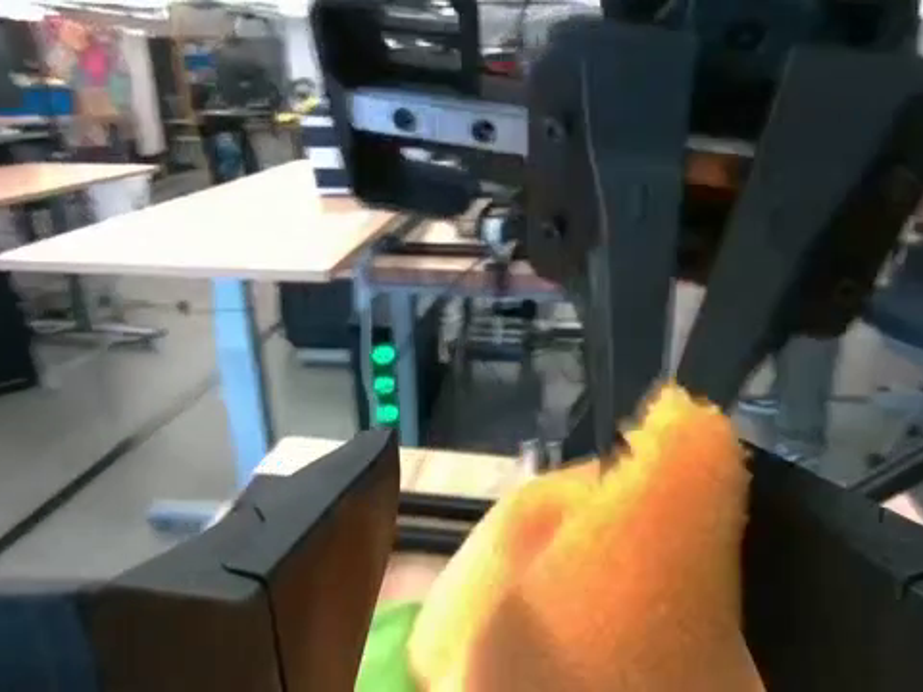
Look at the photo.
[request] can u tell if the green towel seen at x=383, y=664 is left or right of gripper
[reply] left
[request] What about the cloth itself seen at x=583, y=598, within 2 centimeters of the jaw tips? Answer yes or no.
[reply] no
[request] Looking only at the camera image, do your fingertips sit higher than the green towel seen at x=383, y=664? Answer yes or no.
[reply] yes
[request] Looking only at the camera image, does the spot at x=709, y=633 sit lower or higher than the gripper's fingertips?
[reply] lower
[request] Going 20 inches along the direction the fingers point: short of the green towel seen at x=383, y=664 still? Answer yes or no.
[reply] no
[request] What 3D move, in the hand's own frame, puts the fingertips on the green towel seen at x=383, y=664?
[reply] left 9.6 centimeters, down 32.6 centimeters and forward 26.2 centimeters
